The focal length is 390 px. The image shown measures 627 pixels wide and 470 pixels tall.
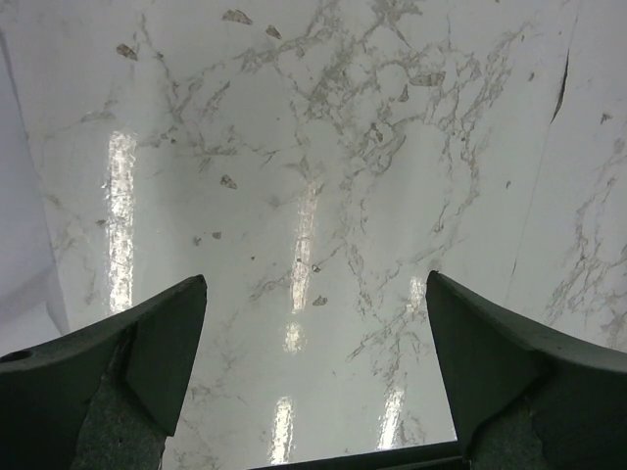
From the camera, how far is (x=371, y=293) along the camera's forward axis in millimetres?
283

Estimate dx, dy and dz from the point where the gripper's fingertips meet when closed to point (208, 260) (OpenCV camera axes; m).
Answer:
(-0.068, -0.003, 0.091)

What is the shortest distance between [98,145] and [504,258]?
300mm

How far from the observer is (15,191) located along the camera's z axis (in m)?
0.20

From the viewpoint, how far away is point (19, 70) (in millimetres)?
188

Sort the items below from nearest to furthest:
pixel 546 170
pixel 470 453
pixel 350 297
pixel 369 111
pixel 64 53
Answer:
pixel 470 453
pixel 64 53
pixel 369 111
pixel 350 297
pixel 546 170

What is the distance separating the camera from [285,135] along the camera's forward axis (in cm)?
23.6

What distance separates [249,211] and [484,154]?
177mm

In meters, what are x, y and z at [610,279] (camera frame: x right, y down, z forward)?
(0.277, 0.041, 0.361)

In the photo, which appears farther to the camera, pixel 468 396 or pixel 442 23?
pixel 442 23

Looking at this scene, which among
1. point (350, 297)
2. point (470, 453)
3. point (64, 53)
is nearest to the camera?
point (470, 453)

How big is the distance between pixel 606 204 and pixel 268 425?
13.39 inches

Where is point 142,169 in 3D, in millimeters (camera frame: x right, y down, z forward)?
(-100, -38, 216)

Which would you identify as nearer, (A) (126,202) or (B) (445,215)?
(A) (126,202)

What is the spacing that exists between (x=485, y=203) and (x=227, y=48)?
0.695ft

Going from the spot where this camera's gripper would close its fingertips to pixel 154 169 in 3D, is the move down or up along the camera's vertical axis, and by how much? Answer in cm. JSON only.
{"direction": "up", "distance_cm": 5.7}

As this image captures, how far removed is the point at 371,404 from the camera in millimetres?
311

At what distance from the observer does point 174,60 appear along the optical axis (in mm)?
207

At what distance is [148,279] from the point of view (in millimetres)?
233

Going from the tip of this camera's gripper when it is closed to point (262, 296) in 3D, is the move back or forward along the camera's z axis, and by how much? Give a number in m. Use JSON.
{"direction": "forward", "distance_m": 0.108}

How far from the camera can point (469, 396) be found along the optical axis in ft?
0.35

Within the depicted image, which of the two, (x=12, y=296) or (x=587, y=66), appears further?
(x=587, y=66)

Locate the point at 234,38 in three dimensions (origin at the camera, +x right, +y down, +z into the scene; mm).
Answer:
(-47, -111, 214)

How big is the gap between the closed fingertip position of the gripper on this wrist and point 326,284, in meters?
0.12

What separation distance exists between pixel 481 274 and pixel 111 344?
28.8 cm

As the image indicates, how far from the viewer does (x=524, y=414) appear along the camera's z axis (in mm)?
79

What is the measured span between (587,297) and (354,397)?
0.24 m
